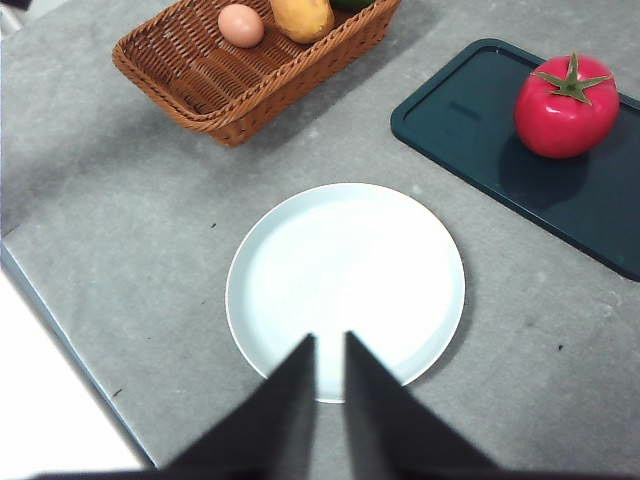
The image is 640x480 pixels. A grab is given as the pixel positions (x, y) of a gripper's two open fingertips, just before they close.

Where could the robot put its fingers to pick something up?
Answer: [[507, 97], [624, 124]]

